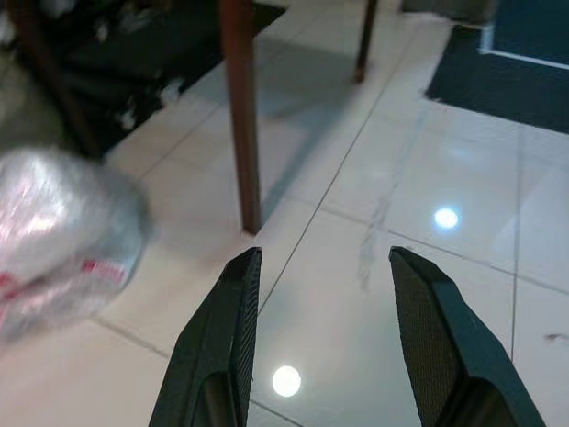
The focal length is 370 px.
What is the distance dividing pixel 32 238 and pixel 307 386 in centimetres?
58.6

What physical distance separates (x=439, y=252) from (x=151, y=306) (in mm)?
692

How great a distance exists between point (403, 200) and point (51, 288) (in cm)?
87.0

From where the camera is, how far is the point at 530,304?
0.828 meters

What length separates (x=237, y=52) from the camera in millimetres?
605

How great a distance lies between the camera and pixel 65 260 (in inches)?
29.37

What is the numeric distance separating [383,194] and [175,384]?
102.6cm

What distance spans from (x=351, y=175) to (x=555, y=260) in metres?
0.551

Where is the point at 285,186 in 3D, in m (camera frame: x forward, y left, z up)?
(1.069, -0.004, 0.077)

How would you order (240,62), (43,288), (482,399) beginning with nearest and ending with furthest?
(482,399)
(240,62)
(43,288)

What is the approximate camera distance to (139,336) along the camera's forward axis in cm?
79.1

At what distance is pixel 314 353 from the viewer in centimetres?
75.5

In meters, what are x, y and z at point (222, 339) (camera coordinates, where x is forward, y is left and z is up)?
(0.073, 0.012, -0.025)

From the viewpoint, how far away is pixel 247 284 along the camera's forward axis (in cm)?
8.9

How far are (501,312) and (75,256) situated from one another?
3.003 feet

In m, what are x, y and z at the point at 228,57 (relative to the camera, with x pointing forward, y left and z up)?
(0.612, 0.093, 0.258)

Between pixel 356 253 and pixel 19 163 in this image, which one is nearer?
pixel 19 163

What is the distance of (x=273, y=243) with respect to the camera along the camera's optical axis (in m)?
0.935

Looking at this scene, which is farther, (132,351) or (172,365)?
(132,351)

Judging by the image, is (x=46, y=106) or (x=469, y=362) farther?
(x=46, y=106)

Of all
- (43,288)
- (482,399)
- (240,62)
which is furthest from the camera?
(43,288)

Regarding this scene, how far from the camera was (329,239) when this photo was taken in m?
0.942

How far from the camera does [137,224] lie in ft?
3.105
